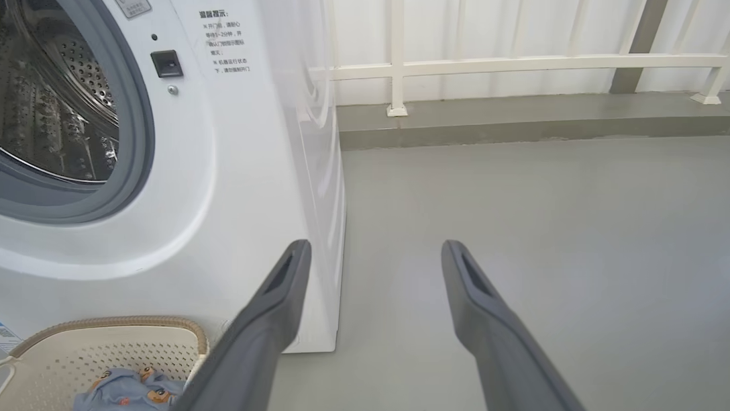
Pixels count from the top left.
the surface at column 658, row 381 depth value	46.8 centimeters
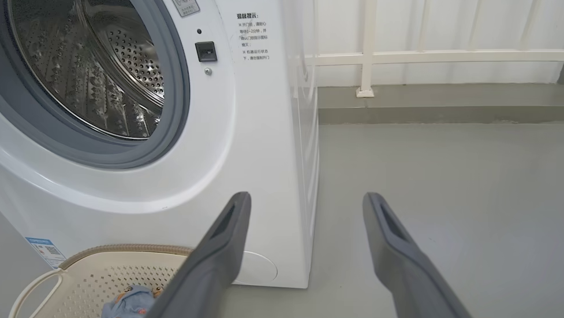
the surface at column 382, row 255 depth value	8.1 centimeters
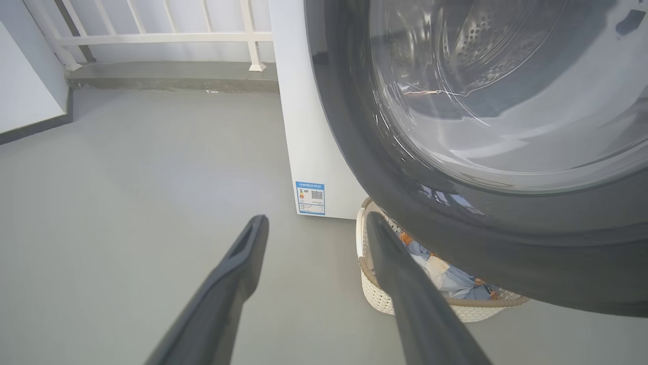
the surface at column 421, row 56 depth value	38.5 centimeters
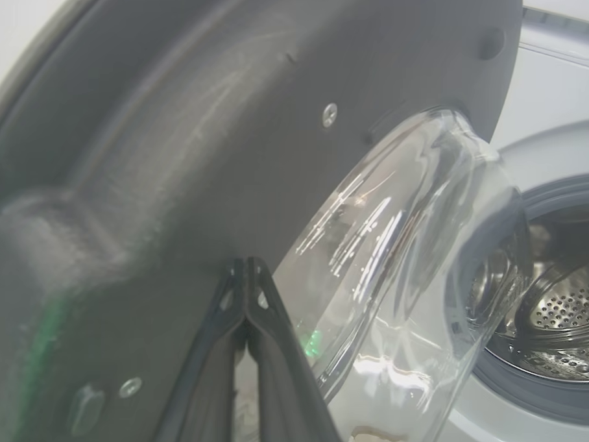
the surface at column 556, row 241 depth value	40.4 centimeters
